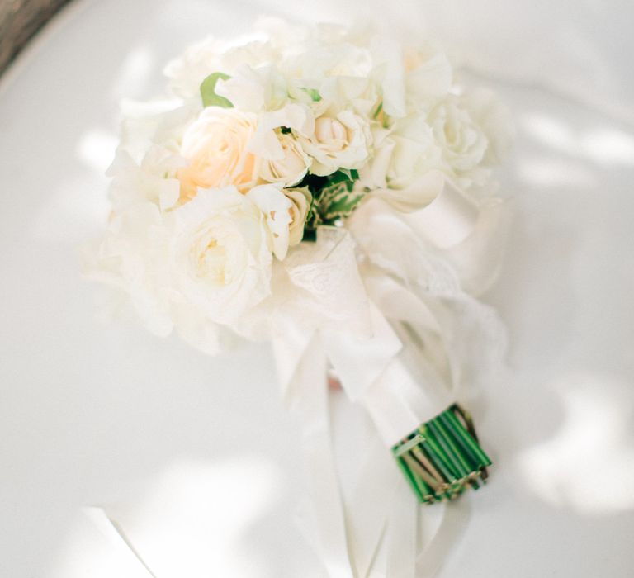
Operator: Estimate depth: the cream rose at (x=220, y=254). Answer in a sentence.
Robot: Measured from the camera, the cream rose at (x=220, y=254) is 57 centimetres away.
Operator: delta depth point (x=485, y=433) vs the pale peach rose at (x=218, y=151)? Answer in a sentence.
Robot: Relative to the camera, point (x=485, y=433) is deeper than the pale peach rose at (x=218, y=151) by 12 centimetres.
Operator: Camera distance of the green leaf at (x=338, y=201)? Answer in a sentence.
Robot: Relative to the camera, the green leaf at (x=338, y=201) sits at a depth of 64 centimetres.
Operator: In this picture, how far from the camera is the bundled stem at (x=442, y=457)? Answer in a sentence.
Robot: The bundled stem at (x=442, y=457) sits 66 centimetres from the camera.
